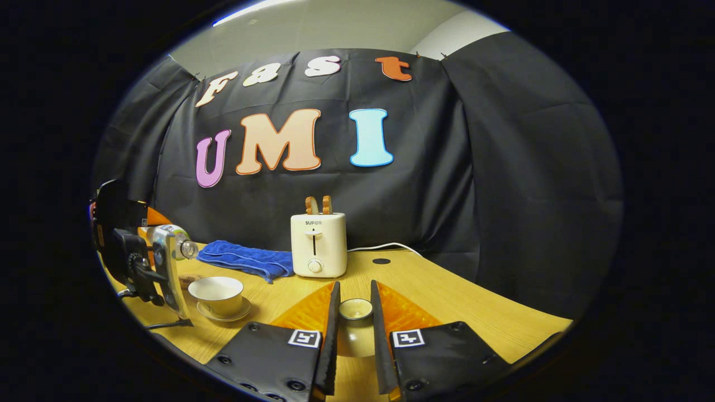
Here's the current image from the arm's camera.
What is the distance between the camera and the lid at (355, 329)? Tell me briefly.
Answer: Roughly 9.6 centimeters.
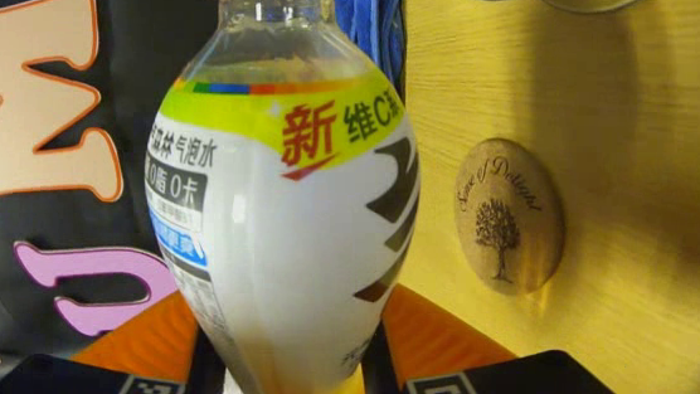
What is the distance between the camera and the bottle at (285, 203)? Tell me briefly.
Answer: Roughly 7.2 centimeters.
